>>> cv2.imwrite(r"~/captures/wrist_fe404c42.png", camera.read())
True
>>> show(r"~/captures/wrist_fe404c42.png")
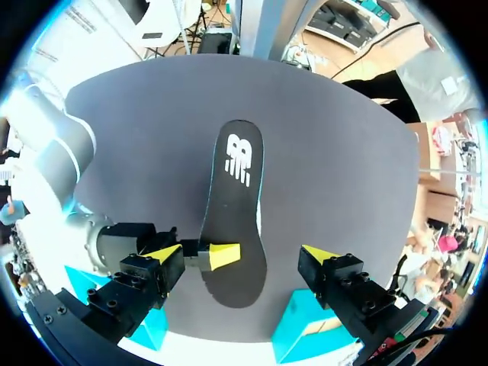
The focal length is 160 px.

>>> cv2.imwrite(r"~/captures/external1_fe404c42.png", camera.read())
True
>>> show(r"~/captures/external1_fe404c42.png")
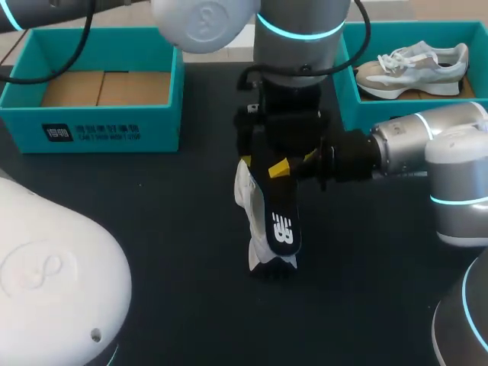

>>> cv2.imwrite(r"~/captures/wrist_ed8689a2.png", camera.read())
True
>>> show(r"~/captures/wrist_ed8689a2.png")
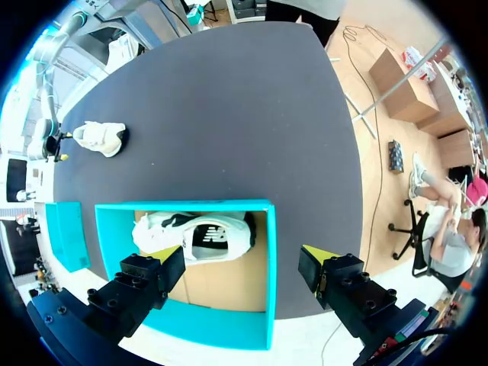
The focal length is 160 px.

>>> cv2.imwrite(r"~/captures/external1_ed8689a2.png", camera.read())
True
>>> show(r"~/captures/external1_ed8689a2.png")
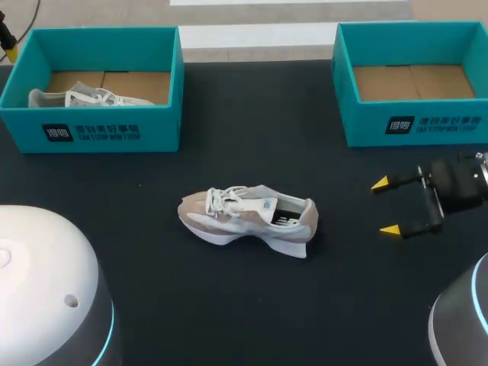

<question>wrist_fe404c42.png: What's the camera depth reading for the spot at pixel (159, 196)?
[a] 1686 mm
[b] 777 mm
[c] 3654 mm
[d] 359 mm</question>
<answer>[d] 359 mm</answer>
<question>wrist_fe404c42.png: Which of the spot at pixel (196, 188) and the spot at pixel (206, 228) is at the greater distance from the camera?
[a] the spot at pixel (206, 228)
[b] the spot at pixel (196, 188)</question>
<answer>[b] the spot at pixel (196, 188)</answer>
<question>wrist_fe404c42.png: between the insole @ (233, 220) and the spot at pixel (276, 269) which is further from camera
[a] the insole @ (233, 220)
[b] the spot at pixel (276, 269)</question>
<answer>[b] the spot at pixel (276, 269)</answer>
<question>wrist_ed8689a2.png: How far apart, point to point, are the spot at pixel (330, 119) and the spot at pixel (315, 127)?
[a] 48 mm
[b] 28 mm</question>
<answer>[a] 48 mm</answer>
